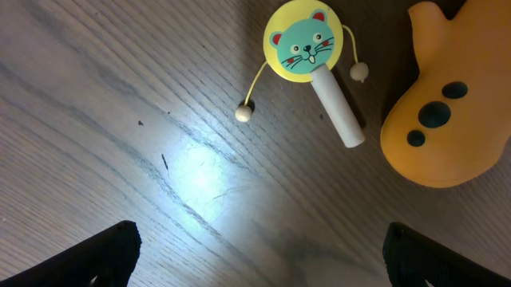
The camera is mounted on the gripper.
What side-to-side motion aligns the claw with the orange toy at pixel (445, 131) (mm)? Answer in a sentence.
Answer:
With respect to the gripper tips, the lateral displacement of the orange toy at pixel (445, 131) is 95 millimeters right.
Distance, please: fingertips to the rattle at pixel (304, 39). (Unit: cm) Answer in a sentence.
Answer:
The rattle at pixel (304, 39) is located 12.5 centimeters from the end effector's fingertips.
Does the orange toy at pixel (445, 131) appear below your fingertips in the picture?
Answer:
No.
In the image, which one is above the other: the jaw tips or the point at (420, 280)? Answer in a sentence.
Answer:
The jaw tips appear above the point at (420, 280) in the image.
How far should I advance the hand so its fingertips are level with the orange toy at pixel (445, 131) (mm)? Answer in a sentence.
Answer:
The along-axis distance from the fingertips to the orange toy at pixel (445, 131) works out to 47 millimeters.
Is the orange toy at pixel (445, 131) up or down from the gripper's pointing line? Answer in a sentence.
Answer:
In the tool frame, pointing straight at the orange toy at pixel (445, 131) requires the gripper to move up.
